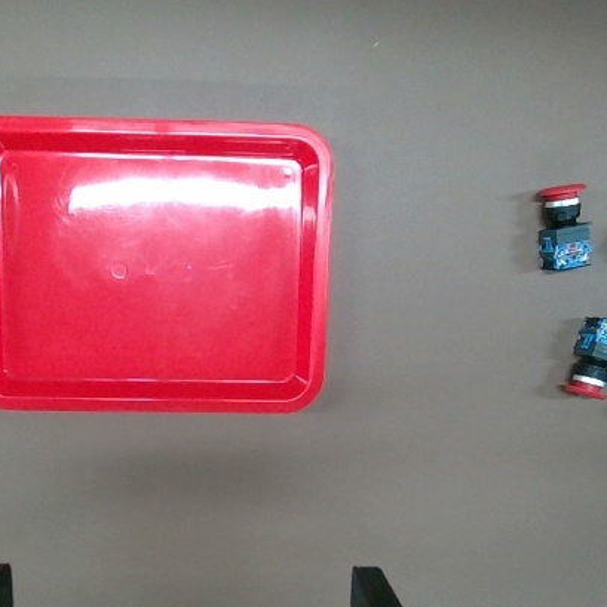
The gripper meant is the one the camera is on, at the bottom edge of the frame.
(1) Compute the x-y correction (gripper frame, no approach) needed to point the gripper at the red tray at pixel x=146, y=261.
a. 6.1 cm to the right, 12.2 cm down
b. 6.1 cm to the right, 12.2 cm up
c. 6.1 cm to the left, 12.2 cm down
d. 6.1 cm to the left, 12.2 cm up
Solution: d
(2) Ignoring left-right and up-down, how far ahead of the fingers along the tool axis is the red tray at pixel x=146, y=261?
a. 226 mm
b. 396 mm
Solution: b
